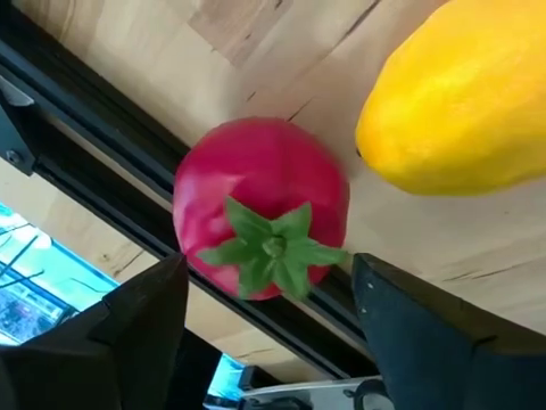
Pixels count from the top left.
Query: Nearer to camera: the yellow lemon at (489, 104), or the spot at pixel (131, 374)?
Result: the spot at pixel (131, 374)
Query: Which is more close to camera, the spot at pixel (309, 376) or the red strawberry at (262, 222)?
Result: the red strawberry at (262, 222)
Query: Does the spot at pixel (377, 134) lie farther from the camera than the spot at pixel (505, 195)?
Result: no
